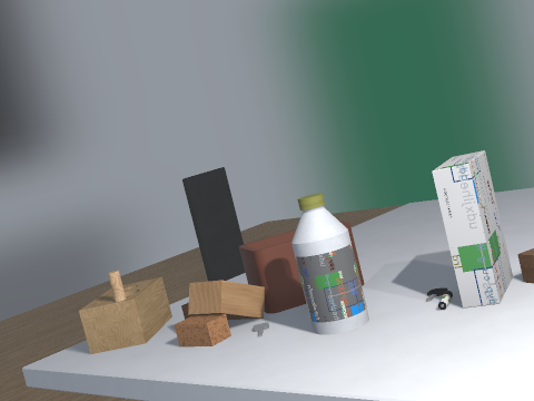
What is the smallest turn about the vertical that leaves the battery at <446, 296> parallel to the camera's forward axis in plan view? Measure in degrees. 23°
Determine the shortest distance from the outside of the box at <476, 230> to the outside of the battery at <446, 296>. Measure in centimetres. 2 cm
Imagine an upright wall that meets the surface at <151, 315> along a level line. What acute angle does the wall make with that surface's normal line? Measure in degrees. 90°
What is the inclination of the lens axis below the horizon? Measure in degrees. 5°
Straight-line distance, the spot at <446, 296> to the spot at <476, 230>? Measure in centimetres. 10 cm
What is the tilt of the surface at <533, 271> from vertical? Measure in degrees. 0°
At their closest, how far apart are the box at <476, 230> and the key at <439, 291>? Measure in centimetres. 3 cm
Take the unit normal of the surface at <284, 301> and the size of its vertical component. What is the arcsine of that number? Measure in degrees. 0°
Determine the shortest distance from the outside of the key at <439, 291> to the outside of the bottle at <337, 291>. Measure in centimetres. 7 cm
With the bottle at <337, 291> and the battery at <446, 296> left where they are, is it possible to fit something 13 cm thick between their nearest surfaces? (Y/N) N
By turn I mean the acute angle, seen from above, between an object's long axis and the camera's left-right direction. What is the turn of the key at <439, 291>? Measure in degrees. 56°
